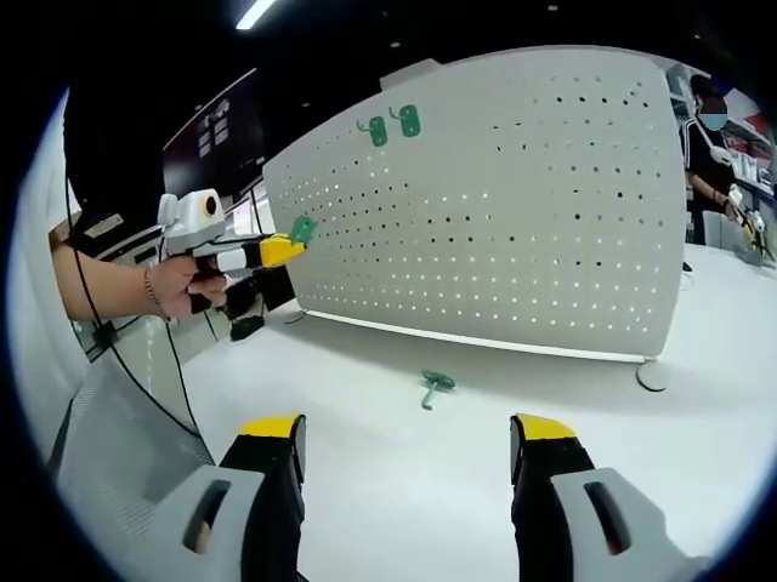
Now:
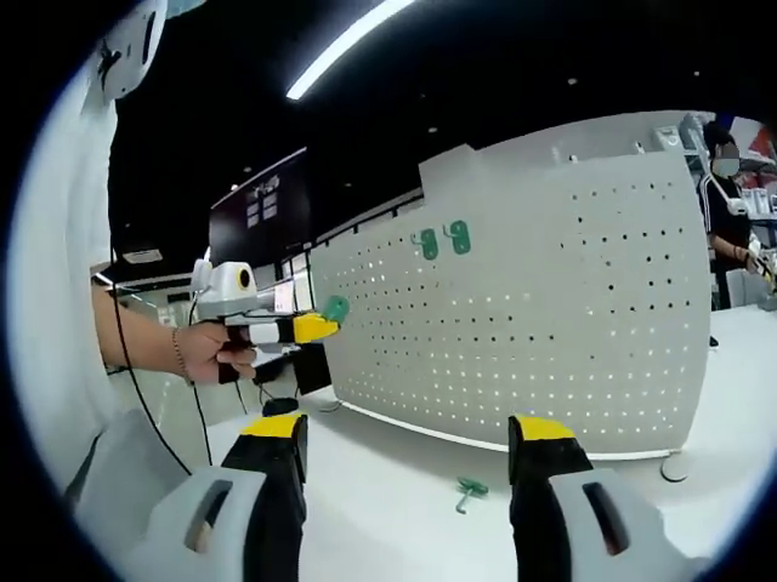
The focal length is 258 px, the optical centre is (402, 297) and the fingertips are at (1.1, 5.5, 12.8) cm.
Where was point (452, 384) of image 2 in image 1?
[412, 288]
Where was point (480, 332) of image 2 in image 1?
[436, 231]
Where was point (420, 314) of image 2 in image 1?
[376, 219]
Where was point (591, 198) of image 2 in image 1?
[554, 92]
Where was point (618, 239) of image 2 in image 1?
[585, 145]
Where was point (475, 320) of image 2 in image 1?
[431, 221]
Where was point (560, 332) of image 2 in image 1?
[521, 234]
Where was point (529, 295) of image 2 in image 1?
[488, 194]
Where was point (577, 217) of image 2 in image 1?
[538, 110]
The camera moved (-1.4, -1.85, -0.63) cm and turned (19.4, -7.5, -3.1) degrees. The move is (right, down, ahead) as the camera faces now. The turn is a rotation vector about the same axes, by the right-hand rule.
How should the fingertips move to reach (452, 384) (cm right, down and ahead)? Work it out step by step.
In image 1: (412, 288)
Lens distortion: small
With the camera's turn undone = (412, 288) rotated by (-19.4, 7.5, 3.1) degrees = (446, 380)
Parallax in x = 446 - 452 = -6 px, too small to triangulate
Depth ≈ 36.8 cm
Right of the camera ≈ 7.4 cm
Down from the camera ≈ 13.2 cm
From the fingertips = (right, down, depth) - fingertips = (7.4, 13.2, 36.8) - (1.1, 5.5, 12.8) = (6.3, 7.7, 24.0) cm
Between the fingers? no
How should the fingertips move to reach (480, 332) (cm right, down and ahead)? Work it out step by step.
In image 1: (436, 231)
Lens distortion: too large to triangulate
Depth ≈ 32.8 cm
Right of the camera ≈ 10.2 cm
Down from the camera ≈ 4.6 cm
From the fingertips = (right, down, depth) - fingertips = (10.2, 4.6, 32.8) - (1.1, 5.5, 12.8) = (9.1, -0.9, 20.0) cm
Between the fingers? no
